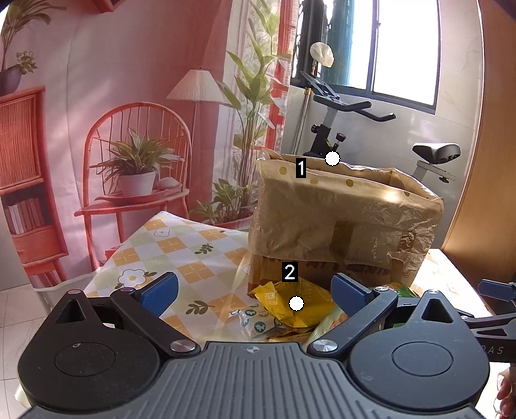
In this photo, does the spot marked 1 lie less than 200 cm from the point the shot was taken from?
Yes.

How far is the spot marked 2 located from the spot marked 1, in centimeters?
Looks like 112.4 cm.

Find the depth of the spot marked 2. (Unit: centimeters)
Roughly 29.9 cm.

